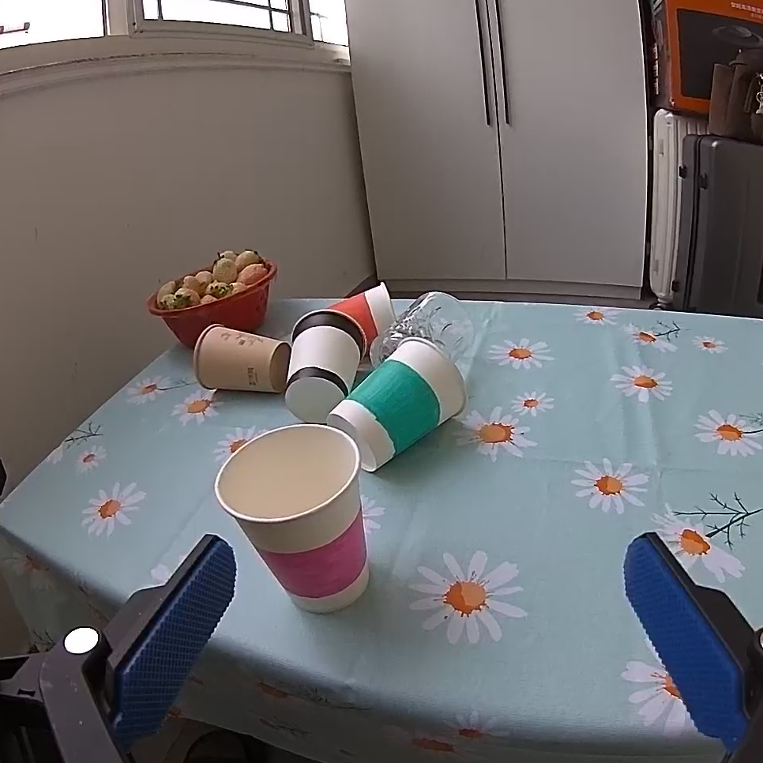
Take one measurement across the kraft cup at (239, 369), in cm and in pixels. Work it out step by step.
Real size ≈ 5.9 cm
Endpoints: (237, 391), (244, 332)
Apparent size = √((244 - 237)² + (391 - 332)²) = 59 px
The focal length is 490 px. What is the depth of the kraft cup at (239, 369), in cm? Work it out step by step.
Depth = focal length × real size / apparent size = 490 × 5.9 / 59 = 49.0 cm
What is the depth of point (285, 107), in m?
1.157
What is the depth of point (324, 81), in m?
1.309
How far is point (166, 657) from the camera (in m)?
0.073
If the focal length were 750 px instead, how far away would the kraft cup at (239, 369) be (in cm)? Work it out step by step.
Depth = focal length × real size / apparent size = 750 × 5.9 / 59 = 75.0 cm
